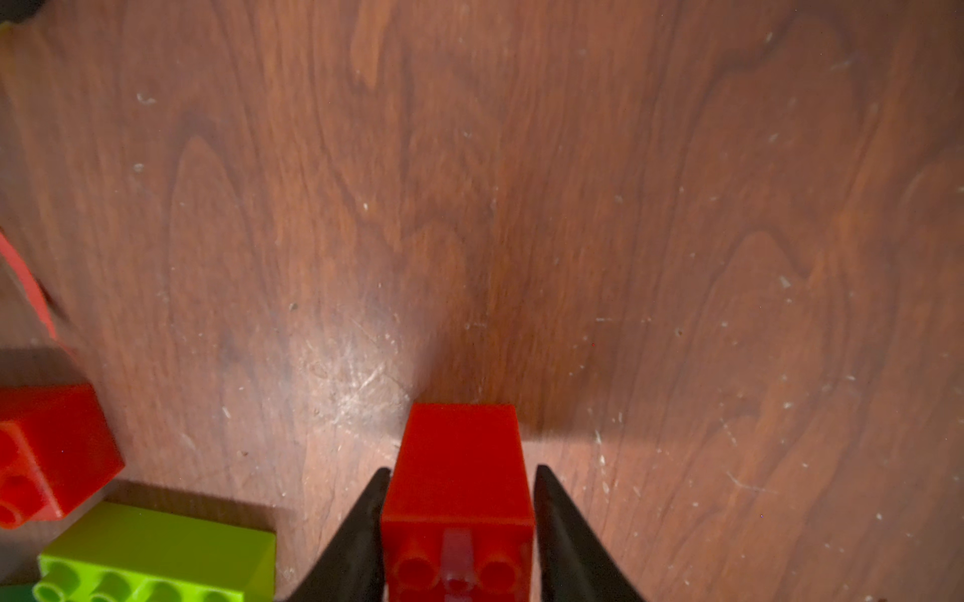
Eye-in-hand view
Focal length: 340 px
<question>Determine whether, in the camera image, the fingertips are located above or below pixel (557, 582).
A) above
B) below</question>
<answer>A) above</answer>
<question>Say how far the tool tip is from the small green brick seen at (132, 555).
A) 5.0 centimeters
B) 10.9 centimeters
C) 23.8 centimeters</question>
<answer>B) 10.9 centimeters</answer>
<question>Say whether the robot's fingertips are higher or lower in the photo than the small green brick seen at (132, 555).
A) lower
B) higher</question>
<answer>B) higher</answer>
